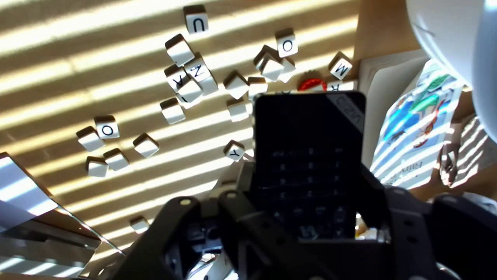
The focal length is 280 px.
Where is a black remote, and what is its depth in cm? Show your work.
Position in the image: (308, 124)
Endpoints: (255, 161), (360, 166)
Apparent size = √((360 − 255)² + (166 − 161)²) = 105 px
Actual size ≈ 5.3 cm
Distance = focal length × actual size ÷ apparent size = 280 × 5.3 ÷ 105 = 14.1 cm
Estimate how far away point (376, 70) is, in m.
0.303
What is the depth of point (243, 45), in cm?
27.7
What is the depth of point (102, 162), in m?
0.313
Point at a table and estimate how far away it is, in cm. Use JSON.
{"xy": [58, 89], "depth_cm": 26.2}
